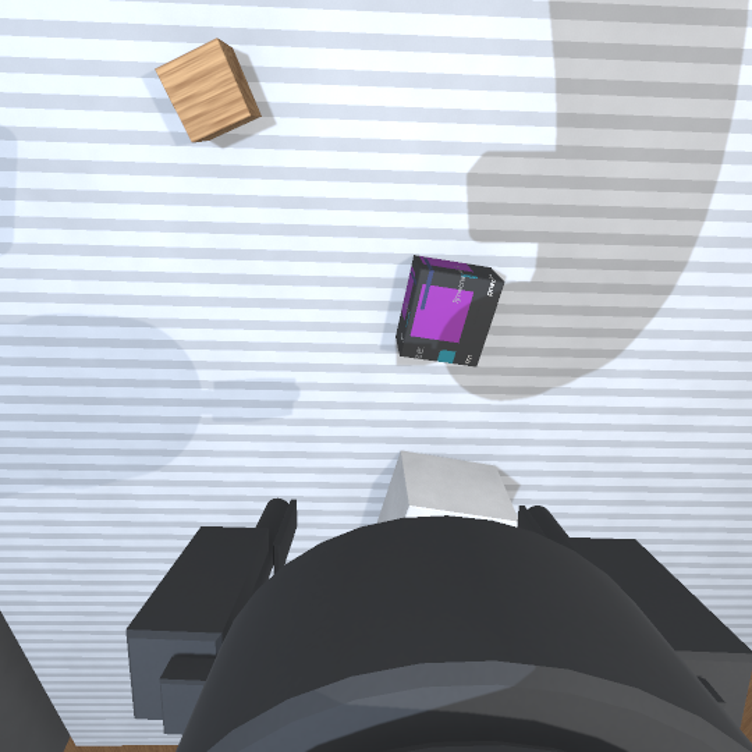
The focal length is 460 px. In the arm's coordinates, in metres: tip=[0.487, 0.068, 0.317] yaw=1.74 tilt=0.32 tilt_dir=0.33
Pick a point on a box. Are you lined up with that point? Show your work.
Box: at (447, 311)
Going straight down, the gripper lands at: (373, 289)
Gap right in the picture: about 0.053 m
Gap up in the picture: about -0.005 m
Picture right, in the arm's axes = (cos(yaw), sin(yaw)) = (cos(1.74), sin(1.74)) = (-0.168, 0.986)
Picture up, in the arm's axes = (-sin(yaw), cos(yaw)) = (-0.986, -0.168)
Move = gap right * picture right + gap up * picture up = 0.053 * (-0.168, 0.986) + (-0.005) * (-0.986, -0.168) = (-0.004, 0.053) m
New position = tip + move = (0.487, 0.068) + (-0.004, 0.053) = (0.483, 0.121) m
Length of the move = sqrt((-0.004)^2 + 0.053^2) = 0.053 m
Lined up (within 0.02 m)? 0.053 >= 0.02, so no
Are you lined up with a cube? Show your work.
Cube: at (209, 91)
Going straight down, the gripper lands at: (373, 289)
Gap right in the picture: about -0.098 m
Gap up in the picture: about 0.132 m
Picture right, in the arm's axes = (cos(yaw), sin(yaw)) = (cos(1.74), sin(1.74)) = (-0.168, 0.986)
Picture up, in the arm's axes = (-sin(yaw), cos(yaw)) = (-0.986, -0.168)
Move = gap right * picture right + gap up * picture up = -0.098 * (-0.168, 0.986) + 0.132 * (-0.986, -0.168) = (-0.114, -0.119) m
New position = tip + move = (0.487, 0.068) + (-0.114, -0.119) = (0.373, -0.051) m
Length of the move = sqrt((-0.114)^2 + (-0.119)^2) = 0.165 m
Lined up (within 0.02 m)? 0.165 >= 0.02, so no
